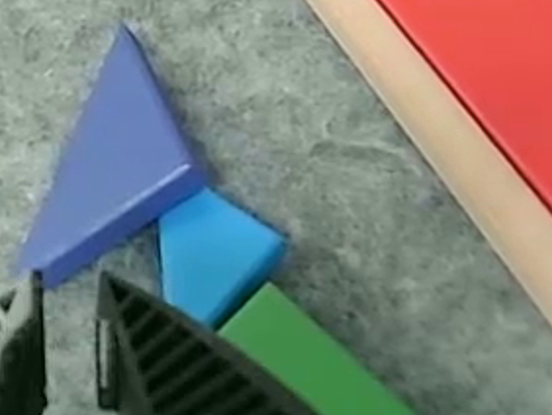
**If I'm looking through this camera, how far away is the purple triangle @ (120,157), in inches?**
7.3 inches

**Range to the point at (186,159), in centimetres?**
18.1 centimetres

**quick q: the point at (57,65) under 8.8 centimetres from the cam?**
no

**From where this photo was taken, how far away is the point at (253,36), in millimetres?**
210 millimetres

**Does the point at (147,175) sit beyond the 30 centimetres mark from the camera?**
no

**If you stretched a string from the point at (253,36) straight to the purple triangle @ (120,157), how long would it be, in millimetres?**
48 millimetres

